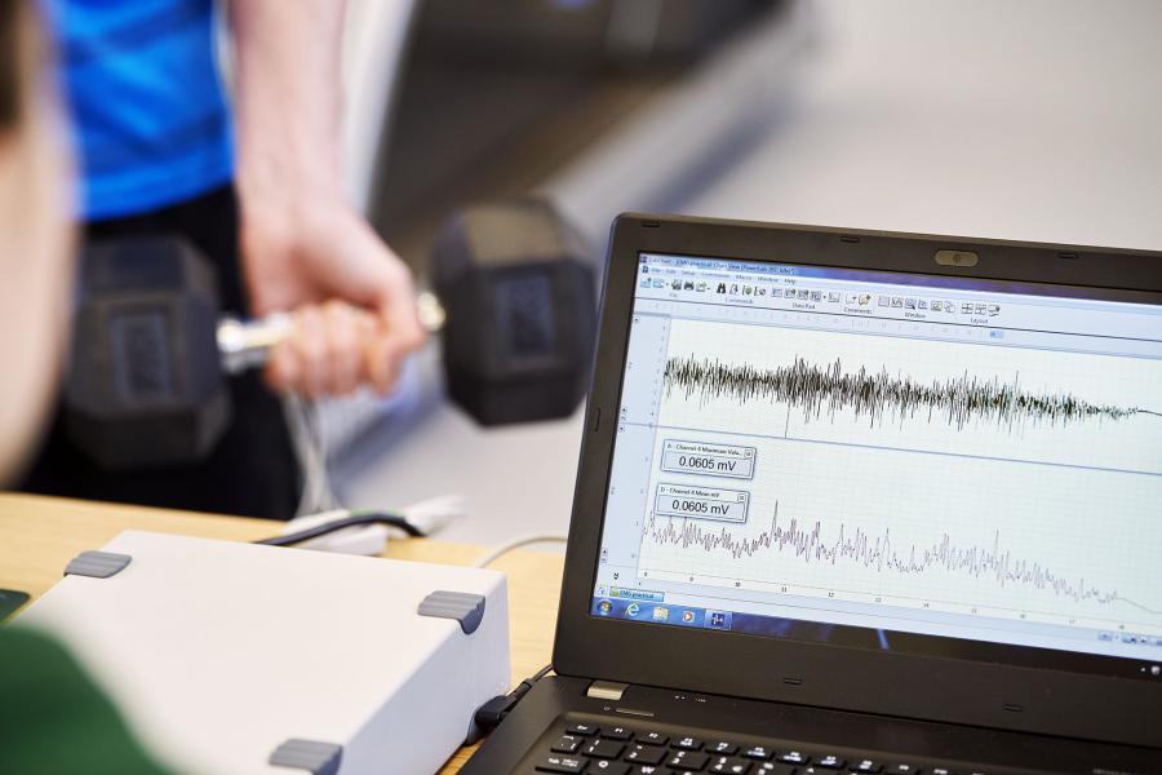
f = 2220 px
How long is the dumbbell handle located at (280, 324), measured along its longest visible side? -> Roughly 13 centimetres at its longest.
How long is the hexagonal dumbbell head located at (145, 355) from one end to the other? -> It's 13 centimetres long.
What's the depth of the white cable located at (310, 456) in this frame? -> Approximately 152 centimetres.
